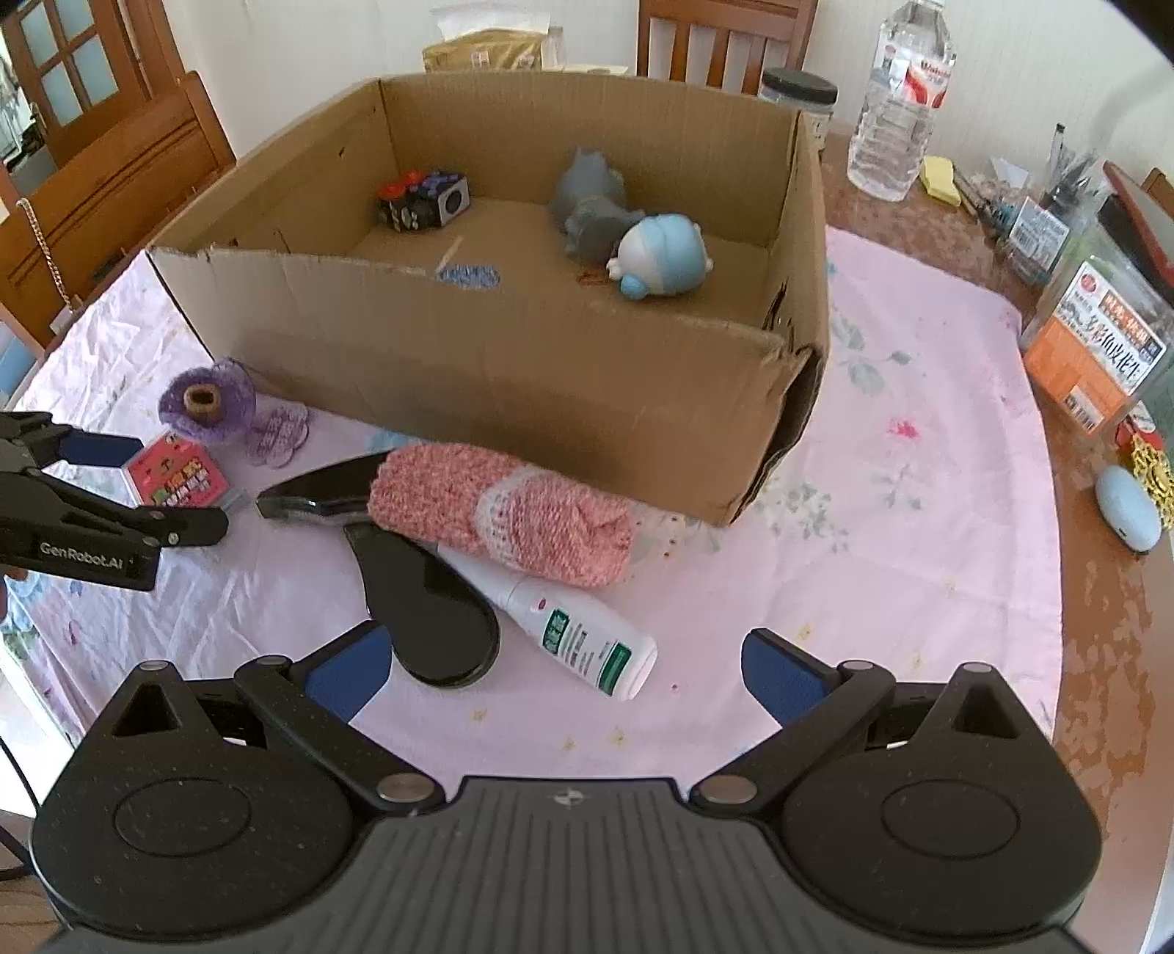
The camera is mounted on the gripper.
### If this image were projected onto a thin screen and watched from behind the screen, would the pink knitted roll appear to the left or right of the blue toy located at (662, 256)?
Right.

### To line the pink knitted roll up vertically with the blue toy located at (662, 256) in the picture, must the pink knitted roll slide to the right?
Yes.

